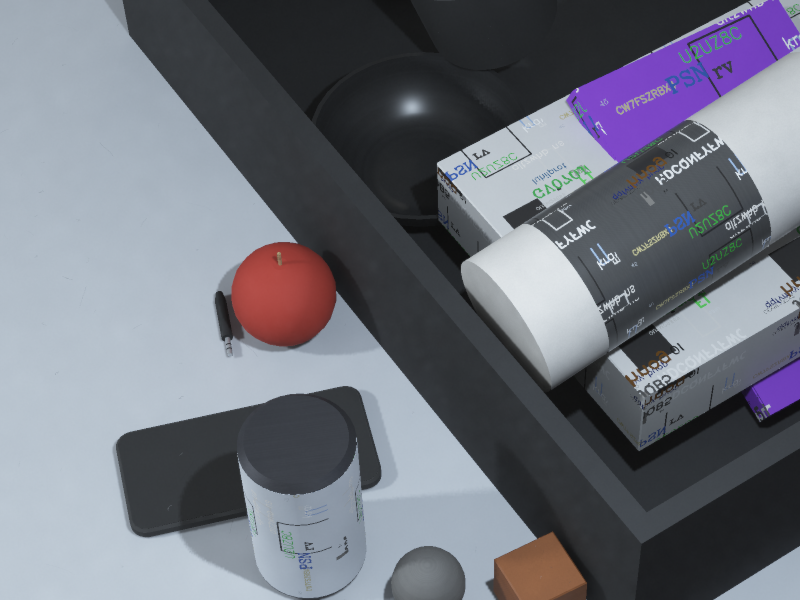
> 2.2 m: is the surface at x=18, y=362 farther than that from the camera? Answer yes or no.
No
> Of the can at pixel x=303, y=494 and the plug at pixel x=224, y=321, is the latter farther from the camera? Answer yes or no.
Yes
> Report the depth value at the bowl at pixel x=413, y=125.
I'd estimate 1.43 m.
> is the camera less than 1.1 m away from the surface at x=555, y=47
Answer yes or no.
No
